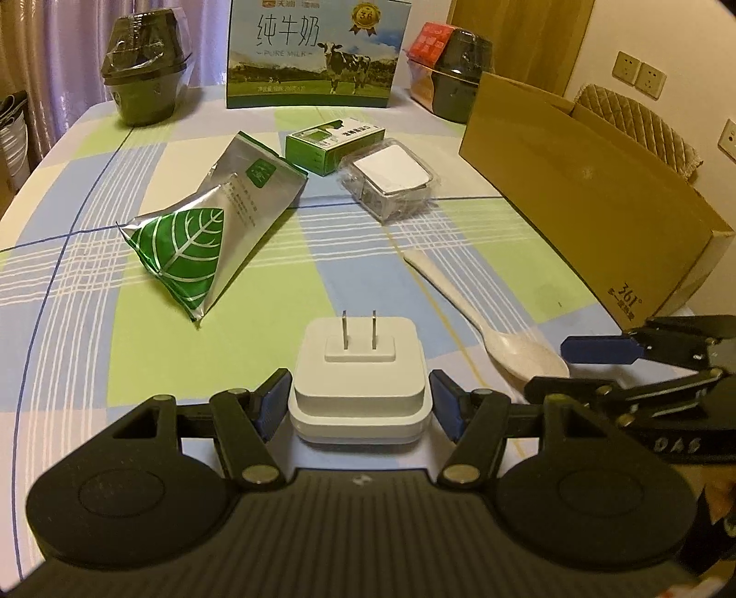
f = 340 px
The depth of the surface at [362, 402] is 5.0 inches.
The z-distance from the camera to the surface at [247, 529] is 1.7 inches.
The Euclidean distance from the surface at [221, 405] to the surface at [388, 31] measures 22.1 inches.
